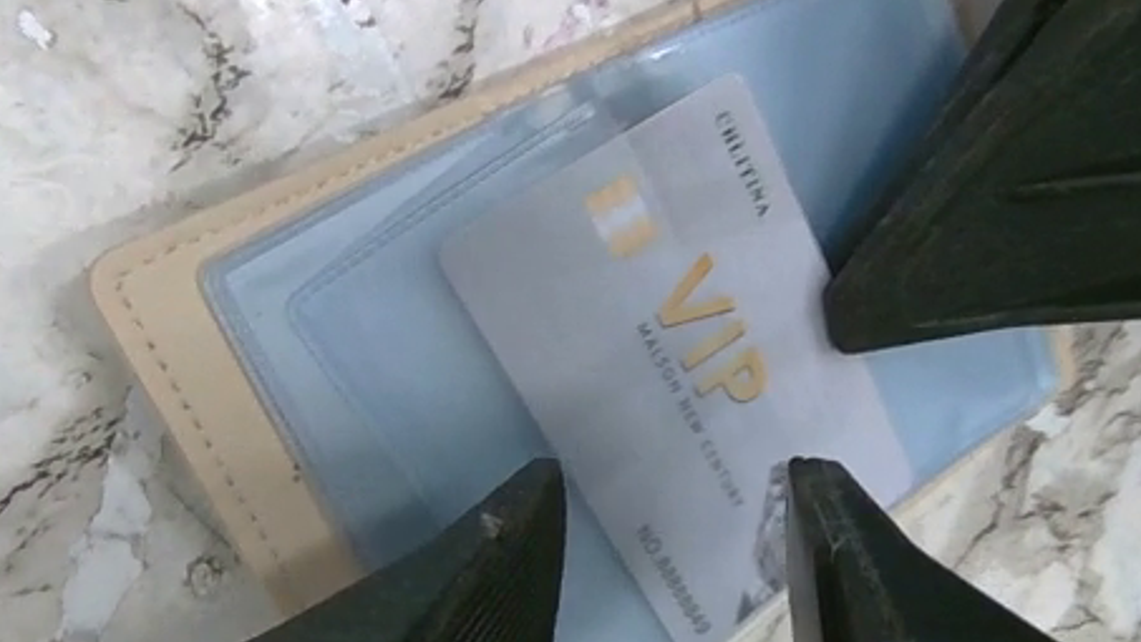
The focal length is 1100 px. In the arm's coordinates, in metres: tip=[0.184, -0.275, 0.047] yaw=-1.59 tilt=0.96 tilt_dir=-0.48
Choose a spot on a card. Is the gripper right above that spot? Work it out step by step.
Card: at (671, 371)
Spot straight below the gripper: (586, 456)
Gap right in the picture ≈ 0.015 m
Gap up in the picture ≈ 0.013 m
Picture right, in the arm's axes = (cos(yaw), sin(yaw)) = (cos(-1.59), sin(-1.59)) = (-0.019, -1.000)
Picture up, in the arm's axes = (-sin(yaw), cos(yaw)) = (1.000, -0.019)
Move = gap right × picture right + gap up × picture up = 0.015 × (-0.019, -1.000) + 0.013 × (1.000, -0.019) = (0.013, -0.015) m
Target = tip + move = (0.184, -0.275) + (0.013, -0.015) = (0.197, -0.290) m
Distance to move = √(0.013² + (-0.015)²) = 0.01985 m
Lined up (within 0.02 m)? 0.01985 < 0.02, so yes
